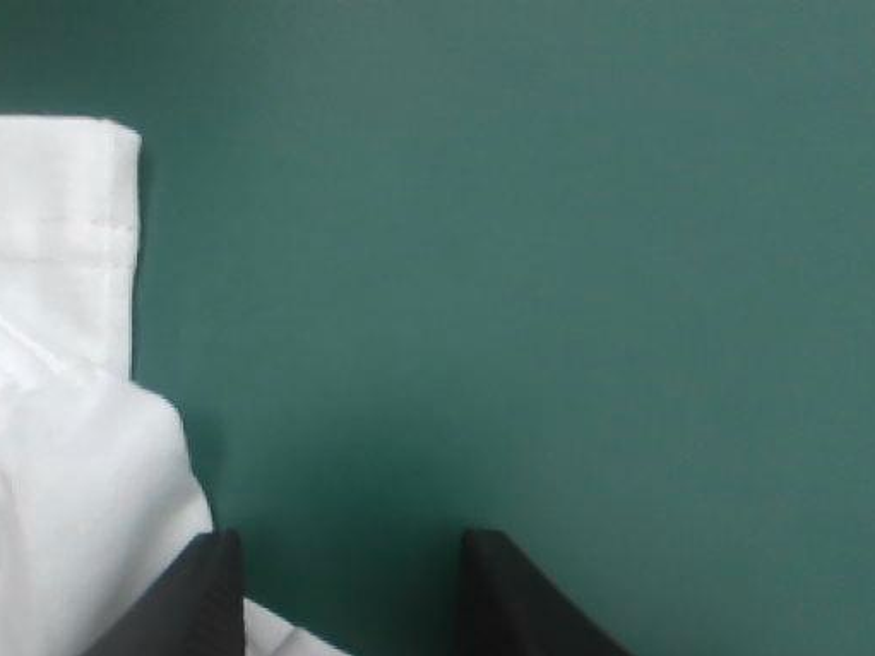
Give me the fingertip distance to the stitched hem seen at <48, 225>.
Options: 4.1 centimeters | 8.1 centimeters
8.1 centimeters
